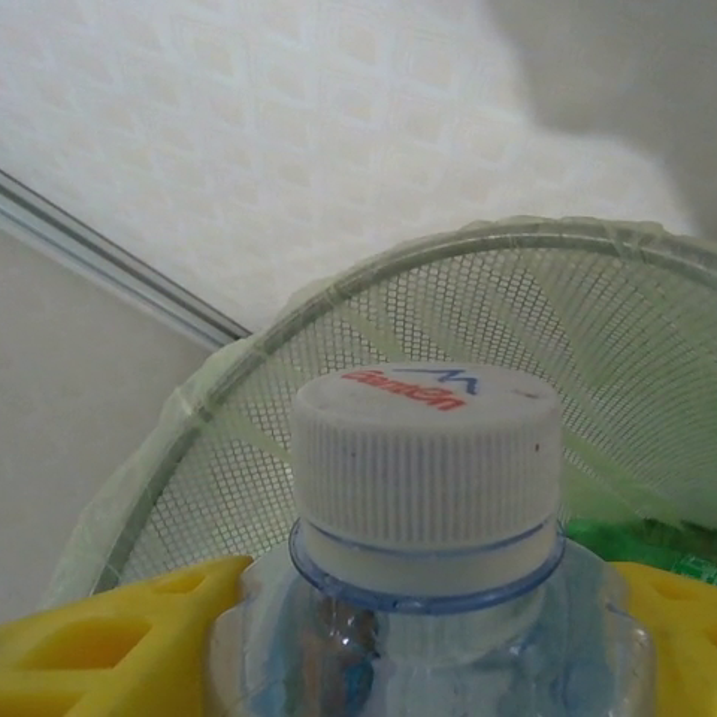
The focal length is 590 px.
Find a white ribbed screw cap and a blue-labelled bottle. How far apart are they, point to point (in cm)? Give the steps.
White ribbed screw cap: at (427, 463), depth ≈ 7.3 cm
Blue-labelled bottle: at (430, 593), depth ≈ 7.8 cm
Difference in the image plane ≈ 1.8 cm
Depth difference = 7.8 − 7.3 = 0.5 cm
Distance = √(difference in the image plane² + depth difference²) = √(1.8² + 0.5²) = 1.9 cm
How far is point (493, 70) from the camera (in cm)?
35.1
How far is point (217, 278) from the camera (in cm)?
67.3
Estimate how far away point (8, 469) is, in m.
0.575
